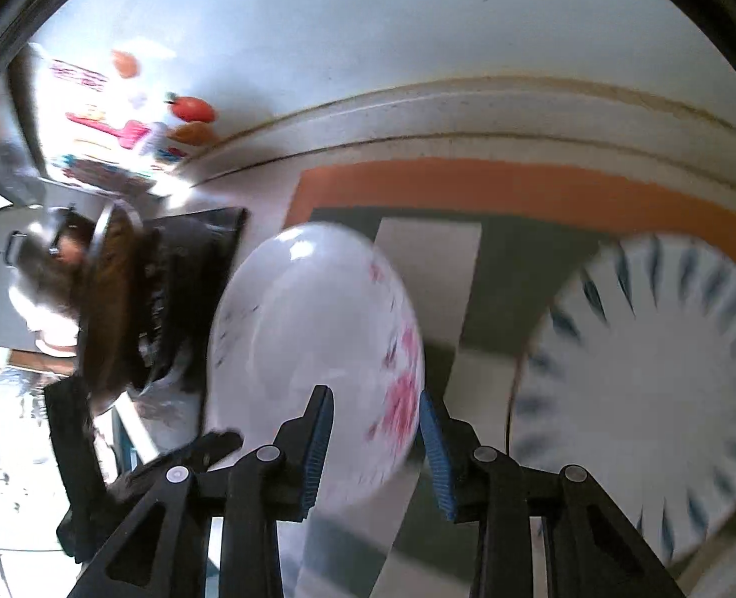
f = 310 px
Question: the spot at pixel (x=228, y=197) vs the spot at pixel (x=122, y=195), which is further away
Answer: The spot at pixel (x=122, y=195) sits farther back.

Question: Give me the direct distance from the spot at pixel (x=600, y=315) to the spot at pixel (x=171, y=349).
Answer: They're about 17.0in apart.

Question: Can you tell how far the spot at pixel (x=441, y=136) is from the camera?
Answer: I'd estimate 8.0in.

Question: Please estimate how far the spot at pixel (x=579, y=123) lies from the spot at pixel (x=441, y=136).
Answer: 4.0in

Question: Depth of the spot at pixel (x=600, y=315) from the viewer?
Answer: The spot at pixel (x=600, y=315) sits about 5.2in away.

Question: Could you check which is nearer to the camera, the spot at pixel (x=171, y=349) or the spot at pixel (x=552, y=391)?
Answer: The spot at pixel (x=552, y=391), I think.

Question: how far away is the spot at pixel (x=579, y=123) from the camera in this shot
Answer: The depth is 5.2in.

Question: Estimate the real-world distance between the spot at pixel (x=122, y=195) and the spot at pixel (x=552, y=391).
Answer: Around 33.4in.

